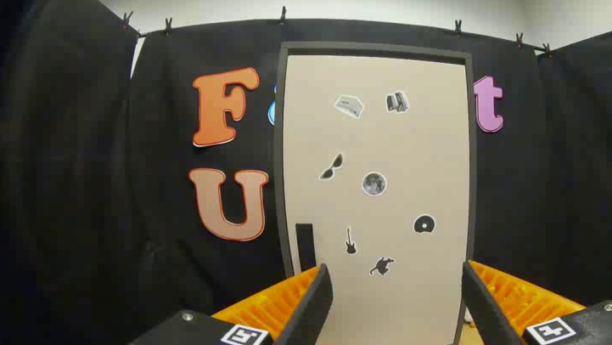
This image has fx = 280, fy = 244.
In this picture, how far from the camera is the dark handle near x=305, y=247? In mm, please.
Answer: 451mm
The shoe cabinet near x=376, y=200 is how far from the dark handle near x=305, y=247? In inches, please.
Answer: 6.0in
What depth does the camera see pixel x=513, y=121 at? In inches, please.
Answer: 40.1in
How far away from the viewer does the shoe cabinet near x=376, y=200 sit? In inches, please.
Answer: 18.3in
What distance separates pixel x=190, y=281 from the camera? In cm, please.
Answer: 108.8cm
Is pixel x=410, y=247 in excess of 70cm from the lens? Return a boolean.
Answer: false
